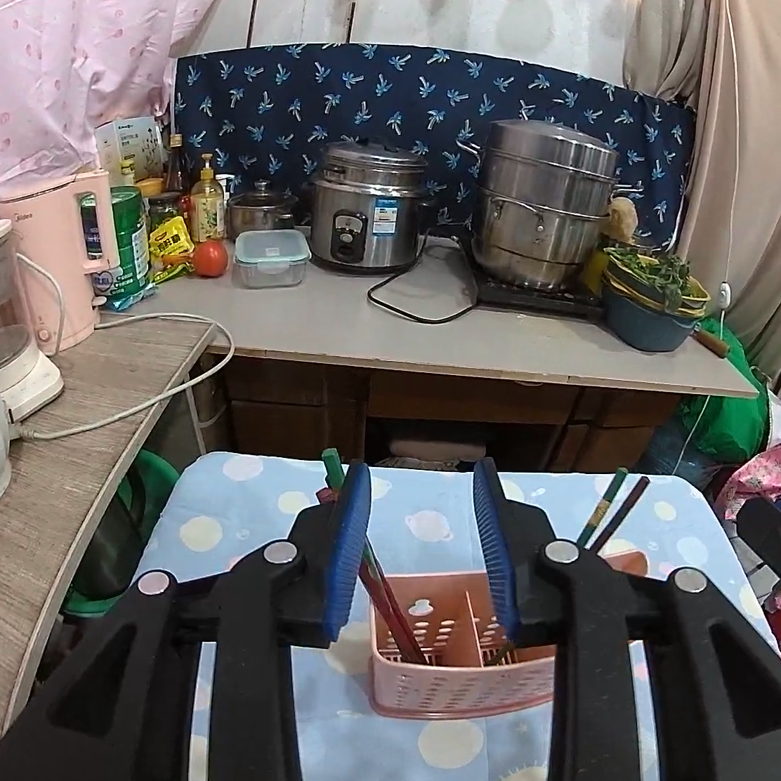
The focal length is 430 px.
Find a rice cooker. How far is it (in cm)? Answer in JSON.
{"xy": [367, 225], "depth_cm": 82.1}
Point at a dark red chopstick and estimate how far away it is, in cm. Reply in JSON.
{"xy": [388, 612], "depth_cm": 21.4}
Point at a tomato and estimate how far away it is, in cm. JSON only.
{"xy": [211, 258], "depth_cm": 78.2}
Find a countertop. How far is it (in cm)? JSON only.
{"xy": [420, 338], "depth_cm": 70.3}
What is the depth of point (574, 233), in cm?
75.9
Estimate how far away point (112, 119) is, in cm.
71.1
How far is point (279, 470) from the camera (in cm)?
47.1
